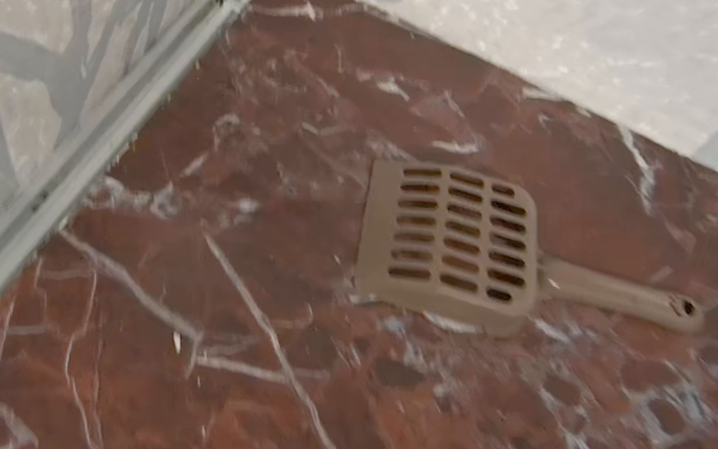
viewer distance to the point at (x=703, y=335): 39 centimeters.
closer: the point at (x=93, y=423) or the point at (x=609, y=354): The point at (x=93, y=423).
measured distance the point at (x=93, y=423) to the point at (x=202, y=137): 18 centimeters.
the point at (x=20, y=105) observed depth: 32 centimeters.
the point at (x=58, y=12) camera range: 31 centimeters.
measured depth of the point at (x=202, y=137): 35 centimeters.
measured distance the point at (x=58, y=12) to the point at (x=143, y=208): 13 centimeters.
